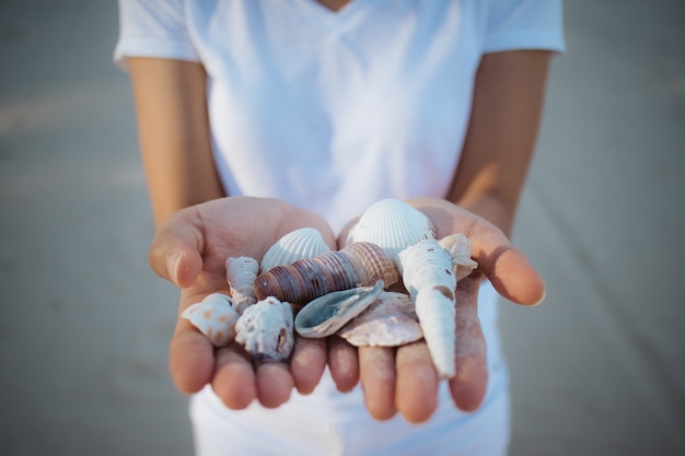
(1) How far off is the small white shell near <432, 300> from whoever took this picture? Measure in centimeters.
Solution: Approximately 36.7 centimeters.
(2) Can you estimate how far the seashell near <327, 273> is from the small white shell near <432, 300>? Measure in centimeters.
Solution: My estimate is 6.7 centimeters.
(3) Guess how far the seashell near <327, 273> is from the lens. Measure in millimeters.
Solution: About 412 millimeters.
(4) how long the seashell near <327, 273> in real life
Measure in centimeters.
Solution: It measures roughly 7.3 centimeters.
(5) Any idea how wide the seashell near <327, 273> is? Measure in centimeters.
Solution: That'd be about 2.0 centimeters.
